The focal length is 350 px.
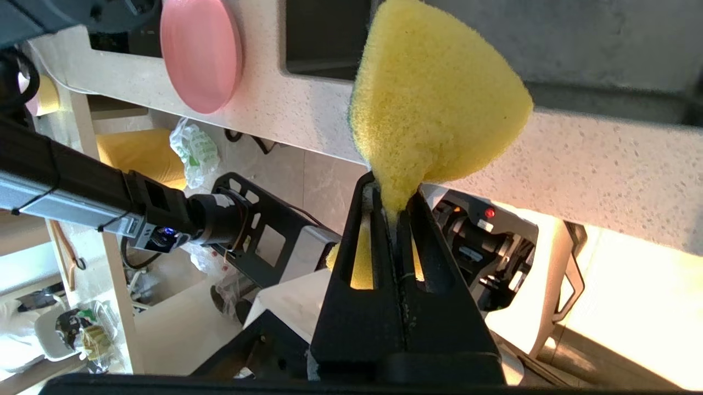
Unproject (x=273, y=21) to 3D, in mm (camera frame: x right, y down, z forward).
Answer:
(-113, -252, 503)

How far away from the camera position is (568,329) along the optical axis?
1187 millimetres

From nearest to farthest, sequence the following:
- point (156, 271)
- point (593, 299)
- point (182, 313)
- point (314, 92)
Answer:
1. point (314, 92)
2. point (593, 299)
3. point (182, 313)
4. point (156, 271)

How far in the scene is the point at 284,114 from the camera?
1.731 ft

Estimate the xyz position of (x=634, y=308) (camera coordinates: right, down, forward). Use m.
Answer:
(0.855, 0.334, 1.067)

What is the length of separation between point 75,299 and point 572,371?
6.618ft

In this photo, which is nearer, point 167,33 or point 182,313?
point 167,33

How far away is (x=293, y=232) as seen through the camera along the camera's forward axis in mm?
598

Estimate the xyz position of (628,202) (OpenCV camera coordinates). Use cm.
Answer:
(24.6, 0.4, 31.4)

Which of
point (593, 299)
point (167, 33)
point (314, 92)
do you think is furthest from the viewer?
point (593, 299)

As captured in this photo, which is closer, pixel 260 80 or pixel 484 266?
pixel 260 80

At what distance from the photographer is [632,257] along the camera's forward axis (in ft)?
3.440

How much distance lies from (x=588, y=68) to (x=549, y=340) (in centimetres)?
108.1

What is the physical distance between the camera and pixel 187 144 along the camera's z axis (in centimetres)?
206.1

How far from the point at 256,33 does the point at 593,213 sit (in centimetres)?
49.0

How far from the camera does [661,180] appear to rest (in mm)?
296

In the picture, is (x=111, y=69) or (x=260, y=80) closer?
(x=260, y=80)

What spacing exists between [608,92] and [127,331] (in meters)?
1.578

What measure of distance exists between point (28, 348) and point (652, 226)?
4.239 meters

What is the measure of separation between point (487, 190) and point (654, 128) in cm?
14.9

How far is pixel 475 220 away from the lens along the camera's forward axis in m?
1.065

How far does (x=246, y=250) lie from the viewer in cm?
64.8

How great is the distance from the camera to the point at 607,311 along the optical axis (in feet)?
3.643
